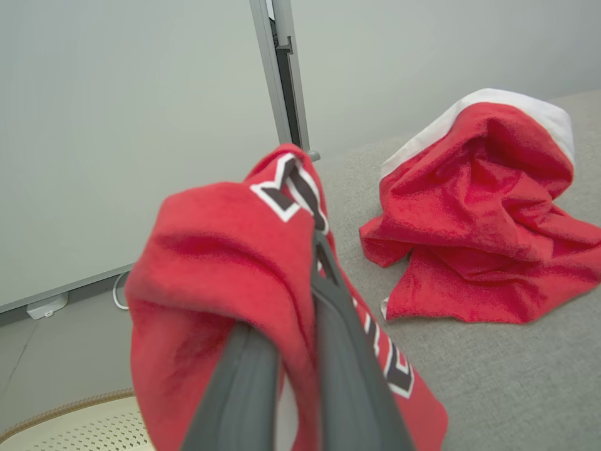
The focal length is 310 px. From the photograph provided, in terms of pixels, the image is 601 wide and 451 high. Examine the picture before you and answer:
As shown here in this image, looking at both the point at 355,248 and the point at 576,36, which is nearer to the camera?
the point at 355,248

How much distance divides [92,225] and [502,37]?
1.09m

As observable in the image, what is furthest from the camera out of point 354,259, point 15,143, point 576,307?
point 15,143

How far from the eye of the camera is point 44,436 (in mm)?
441

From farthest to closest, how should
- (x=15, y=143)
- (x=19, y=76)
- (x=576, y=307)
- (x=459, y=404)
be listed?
(x=15, y=143), (x=19, y=76), (x=576, y=307), (x=459, y=404)

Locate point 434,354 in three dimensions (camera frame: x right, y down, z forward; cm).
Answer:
(9.5, 9.3, 21.7)

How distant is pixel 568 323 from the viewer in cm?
20.8

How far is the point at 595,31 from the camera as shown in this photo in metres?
0.78

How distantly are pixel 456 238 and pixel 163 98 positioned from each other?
0.61 m

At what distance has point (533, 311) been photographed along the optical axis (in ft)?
0.69

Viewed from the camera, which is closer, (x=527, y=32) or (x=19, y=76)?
(x=19, y=76)

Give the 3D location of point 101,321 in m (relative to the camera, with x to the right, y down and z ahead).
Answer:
(-0.505, 0.242, 0.767)

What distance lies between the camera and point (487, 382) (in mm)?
195

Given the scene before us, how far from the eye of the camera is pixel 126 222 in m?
0.73

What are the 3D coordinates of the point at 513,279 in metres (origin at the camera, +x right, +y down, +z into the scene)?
(0.154, 0.039, 0.218)

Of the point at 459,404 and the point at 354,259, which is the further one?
the point at 354,259

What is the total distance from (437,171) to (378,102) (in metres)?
0.59

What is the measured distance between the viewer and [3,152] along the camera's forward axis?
571 millimetres

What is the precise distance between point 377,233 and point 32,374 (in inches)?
33.73

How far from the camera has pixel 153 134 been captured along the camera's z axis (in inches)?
25.16

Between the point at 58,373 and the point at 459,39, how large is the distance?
47.20 inches

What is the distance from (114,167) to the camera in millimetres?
653

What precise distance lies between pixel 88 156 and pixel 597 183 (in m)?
0.82
